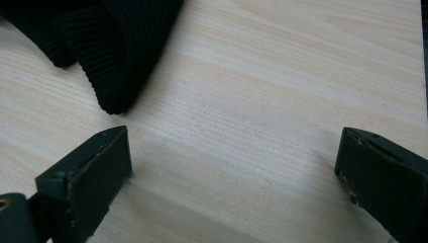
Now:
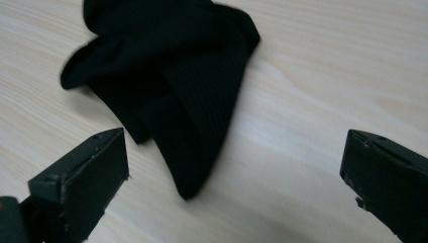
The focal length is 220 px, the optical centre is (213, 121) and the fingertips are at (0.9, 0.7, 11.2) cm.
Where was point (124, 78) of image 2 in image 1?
out of view
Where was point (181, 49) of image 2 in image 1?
out of view
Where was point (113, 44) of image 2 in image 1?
out of view
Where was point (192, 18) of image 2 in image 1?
out of view
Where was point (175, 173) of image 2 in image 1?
[100, 93]
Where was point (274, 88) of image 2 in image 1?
[219, 11]
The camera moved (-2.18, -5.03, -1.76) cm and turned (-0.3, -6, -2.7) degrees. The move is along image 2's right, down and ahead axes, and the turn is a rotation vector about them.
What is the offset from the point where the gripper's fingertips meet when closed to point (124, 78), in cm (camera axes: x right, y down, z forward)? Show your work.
Same point in image 1: out of view, so can't triangulate
Estimated depth ≈ 16.7 cm
Right of the camera = (x − centre x) × depth / focal length = (124 − 213) × 16.7 / 220 = -6.8 cm
Down from the camera = (y − centre y) × depth / focal length = (78 − 121) × 16.7 / 220 = -3.3 cm
From the fingertips = (right, down, depth) − fingertips = (-6.8, -3.3, 16.7) − (0.9, 0.7, 11.2) = (-7.7, -4.0, 5.5) cm
Between the fingers? no
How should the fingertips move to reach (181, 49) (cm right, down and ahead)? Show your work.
Same point in image 1: out of view, so can't triangulate
Estimated depth ≈ 16.0 cm
Right of the camera = (x − centre x) × depth / focal length = (181 − 213) × 16.0 / 220 = -2.3 cm
Down from the camera = (y − centre y) × depth / focal length = (49 − 121) × 16.0 / 220 = -5.2 cm
From the fingertips = (right, down, depth) − fingertips = (-2.3, -5.2, 16.0) − (0.9, 0.7, 11.2) = (-3.2, -5.9, 4.8) cm
Between the fingers? no
